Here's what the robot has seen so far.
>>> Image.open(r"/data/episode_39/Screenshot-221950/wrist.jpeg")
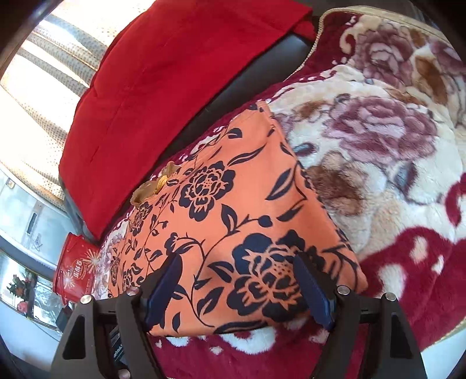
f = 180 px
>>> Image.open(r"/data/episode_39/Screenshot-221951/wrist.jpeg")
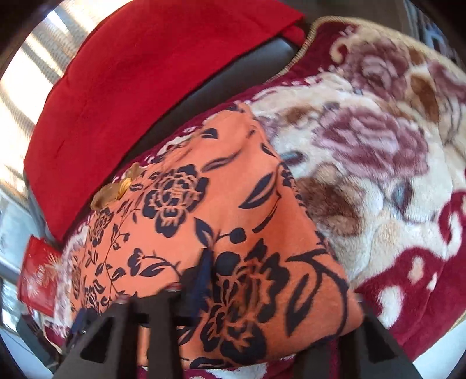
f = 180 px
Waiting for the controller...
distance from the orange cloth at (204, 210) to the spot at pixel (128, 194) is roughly 16 cm
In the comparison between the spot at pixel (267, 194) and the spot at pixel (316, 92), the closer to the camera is the spot at pixel (267, 194).
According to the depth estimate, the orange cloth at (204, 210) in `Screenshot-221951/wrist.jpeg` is 14 cm from the camera.
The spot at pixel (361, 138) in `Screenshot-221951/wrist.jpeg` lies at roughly 14 cm from the camera.
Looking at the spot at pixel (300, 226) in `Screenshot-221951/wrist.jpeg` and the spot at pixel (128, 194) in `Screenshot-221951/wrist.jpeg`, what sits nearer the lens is the spot at pixel (300, 226) in `Screenshot-221951/wrist.jpeg`.
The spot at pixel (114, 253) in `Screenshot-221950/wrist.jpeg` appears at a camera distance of 39 cm.
